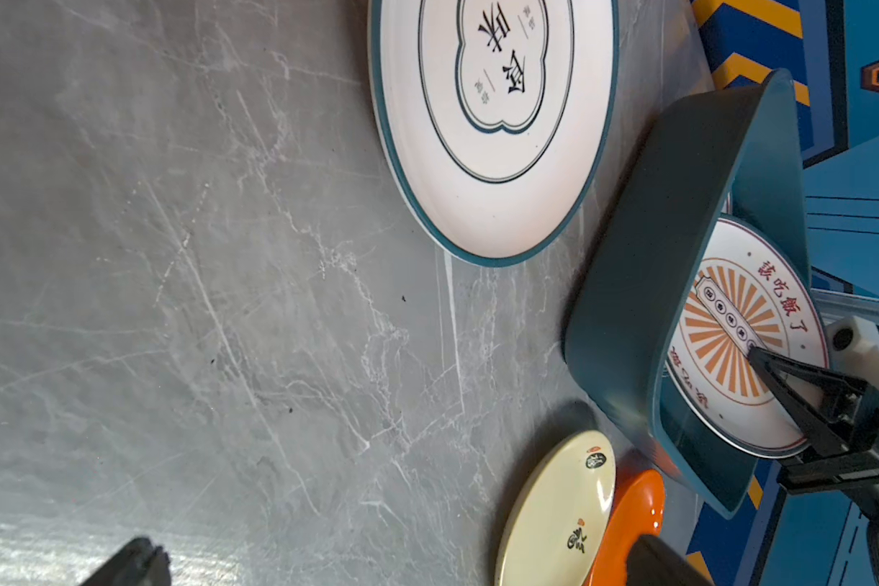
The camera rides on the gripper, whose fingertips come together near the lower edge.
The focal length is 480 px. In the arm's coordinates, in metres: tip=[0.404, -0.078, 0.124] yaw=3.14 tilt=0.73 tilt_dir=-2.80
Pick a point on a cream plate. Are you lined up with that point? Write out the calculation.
Cream plate: at (559, 517)
Going straight down, the gripper lands at: (192, 383)
Gap right in the picture: about 0.267 m
Gap up in the picture: about -0.186 m
Picture right, in the arm's axes = (cos(yaw), sin(yaw)) = (cos(3.14), sin(3.14)) = (-1.000, 0.002)
Picture up, in the arm's axes = (-sin(yaw), cos(yaw)) = (-0.002, -1.000)
Move = gap right * picture right + gap up * picture up = 0.267 * (-1.000, 0.002) + (-0.186) * (-0.002, -1.000) = (-0.267, 0.187) m
Target = tip + move = (0.404, -0.078) + (-0.267, 0.187) = (0.137, 0.109) m
Length of the move = sqrt((-0.267)^2 + 0.187^2) = 0.326 m
Lined up (within 0.02 m)? 0.326 >= 0.02, so no
